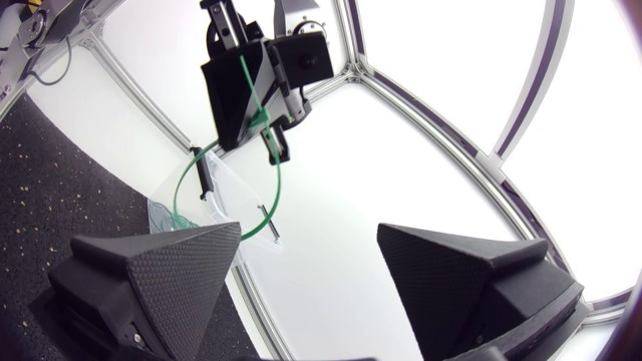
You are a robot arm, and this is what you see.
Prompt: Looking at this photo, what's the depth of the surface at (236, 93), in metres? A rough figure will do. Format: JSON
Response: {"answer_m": 0.14}

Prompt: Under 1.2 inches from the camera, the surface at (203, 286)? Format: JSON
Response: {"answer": false}

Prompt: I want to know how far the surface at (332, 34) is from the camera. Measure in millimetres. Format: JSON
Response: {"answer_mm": 756}

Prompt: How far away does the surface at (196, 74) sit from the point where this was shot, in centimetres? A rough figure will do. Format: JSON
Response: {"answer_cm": 63}

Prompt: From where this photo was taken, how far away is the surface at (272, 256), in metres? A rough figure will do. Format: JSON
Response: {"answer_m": 0.64}

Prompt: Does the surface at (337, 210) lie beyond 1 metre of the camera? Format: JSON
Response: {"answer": false}

